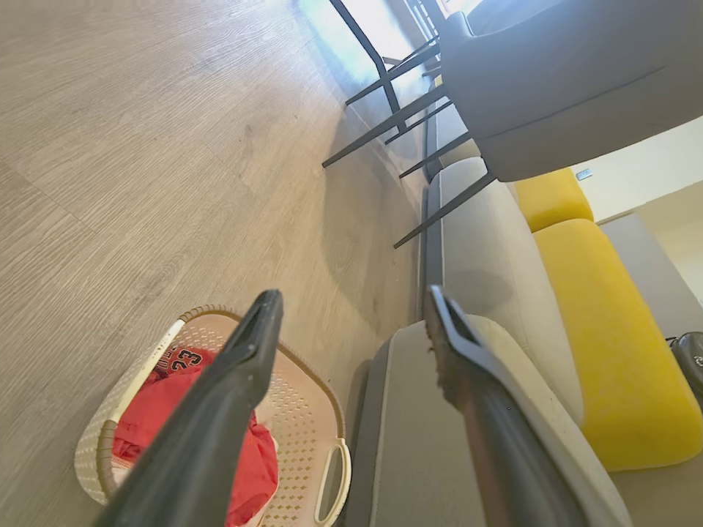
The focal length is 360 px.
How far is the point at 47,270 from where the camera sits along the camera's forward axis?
0.45 m

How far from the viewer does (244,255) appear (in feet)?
2.37

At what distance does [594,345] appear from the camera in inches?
59.27

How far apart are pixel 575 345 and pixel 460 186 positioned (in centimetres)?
87.2

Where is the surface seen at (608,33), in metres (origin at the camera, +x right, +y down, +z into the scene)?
(0.546, -0.491, 0.704)

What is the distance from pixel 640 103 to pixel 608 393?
3.690 ft

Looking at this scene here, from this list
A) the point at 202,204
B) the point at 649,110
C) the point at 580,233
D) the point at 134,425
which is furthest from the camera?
the point at 580,233

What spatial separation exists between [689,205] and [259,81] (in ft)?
8.51

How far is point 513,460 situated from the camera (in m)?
0.06

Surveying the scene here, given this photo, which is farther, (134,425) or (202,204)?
(202,204)

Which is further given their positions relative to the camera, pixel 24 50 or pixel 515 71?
pixel 515 71

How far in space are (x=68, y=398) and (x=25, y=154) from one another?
33.1 cm

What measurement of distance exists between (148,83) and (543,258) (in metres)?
1.92

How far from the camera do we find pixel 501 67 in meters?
0.85

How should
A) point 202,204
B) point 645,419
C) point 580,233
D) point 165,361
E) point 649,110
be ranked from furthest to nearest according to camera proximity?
point 580,233 → point 645,419 → point 649,110 → point 202,204 → point 165,361

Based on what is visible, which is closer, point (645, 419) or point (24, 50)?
point (24, 50)

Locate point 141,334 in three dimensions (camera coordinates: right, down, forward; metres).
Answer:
(-0.297, 0.100, 0.512)

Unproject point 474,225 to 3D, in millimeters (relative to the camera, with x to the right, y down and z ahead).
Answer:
(470, -150, 1344)

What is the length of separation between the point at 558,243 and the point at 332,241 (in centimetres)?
152.4

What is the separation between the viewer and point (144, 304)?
532mm

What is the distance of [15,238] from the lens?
1.409 feet

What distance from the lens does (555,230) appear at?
198.7 centimetres

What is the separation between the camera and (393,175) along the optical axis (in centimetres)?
154.0
